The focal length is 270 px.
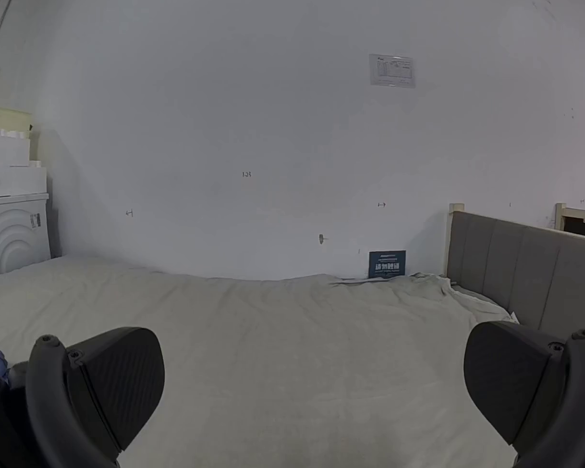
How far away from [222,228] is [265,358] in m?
0.73

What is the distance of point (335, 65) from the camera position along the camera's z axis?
41.83 inches

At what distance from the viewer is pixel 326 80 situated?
1.08 m

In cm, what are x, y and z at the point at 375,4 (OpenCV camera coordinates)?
(39.6, -112.6, 97.8)

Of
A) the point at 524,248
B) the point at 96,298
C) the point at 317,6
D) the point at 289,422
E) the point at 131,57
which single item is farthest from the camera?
the point at 131,57

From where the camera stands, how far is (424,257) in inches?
47.30

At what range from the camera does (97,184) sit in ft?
4.06

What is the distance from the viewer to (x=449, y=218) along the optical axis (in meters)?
1.09

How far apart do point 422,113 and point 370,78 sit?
0.975 feet

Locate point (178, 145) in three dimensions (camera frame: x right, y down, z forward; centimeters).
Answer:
(-54.6, -39.6, 117.5)

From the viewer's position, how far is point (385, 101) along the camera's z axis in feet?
3.54

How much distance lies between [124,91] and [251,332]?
1.32m

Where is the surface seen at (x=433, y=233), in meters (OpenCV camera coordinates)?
(0.665, 0.012, 1.179)

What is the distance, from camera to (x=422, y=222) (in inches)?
46.22

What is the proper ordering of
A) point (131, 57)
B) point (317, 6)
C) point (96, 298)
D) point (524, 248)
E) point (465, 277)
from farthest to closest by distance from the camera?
point (131, 57) > point (317, 6) > point (465, 277) > point (96, 298) > point (524, 248)

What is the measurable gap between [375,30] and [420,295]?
120.7cm

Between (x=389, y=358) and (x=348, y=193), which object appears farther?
(x=348, y=193)

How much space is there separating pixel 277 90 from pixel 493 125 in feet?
3.62

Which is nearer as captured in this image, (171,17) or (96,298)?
(96,298)

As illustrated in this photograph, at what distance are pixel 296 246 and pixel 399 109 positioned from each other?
785 millimetres

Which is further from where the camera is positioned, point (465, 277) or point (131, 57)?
point (131, 57)

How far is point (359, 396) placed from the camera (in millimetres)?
485

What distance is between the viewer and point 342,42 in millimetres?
1037
